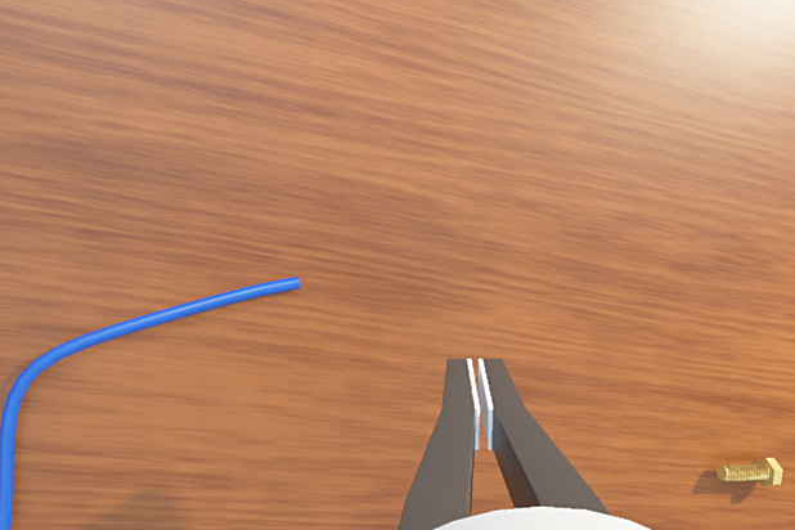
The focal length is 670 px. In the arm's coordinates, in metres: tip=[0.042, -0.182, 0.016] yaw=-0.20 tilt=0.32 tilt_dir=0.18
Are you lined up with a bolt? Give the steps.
Bolt: at (757, 472)
Going straight down, the gripper lands at: (425, 339)
Gap right in the picture ≈ 0.126 m
Gap up in the picture ≈ -0.058 m
Picture right, in the arm's axes = (cos(yaw), sin(yaw)) = (cos(-0.20), sin(-0.20)) = (0.980, -0.199)
Picture up, in the arm's axes = (-sin(yaw), cos(yaw)) = (0.199, 0.980)
Move = gap right · picture right + gap up · picture up = 0.126 · (0.980, -0.199) + (-0.058) · (0.199, 0.980) = (0.112, -0.082) m
Target = tip + move = (0.042, -0.182) + (0.112, -0.082) = (0.154, -0.264) m
Length of the move = √(0.112² + (-0.082)²) = 0.139 m
Lined up (within 0.02 m)? 0.139 ≥ 0.02, so no
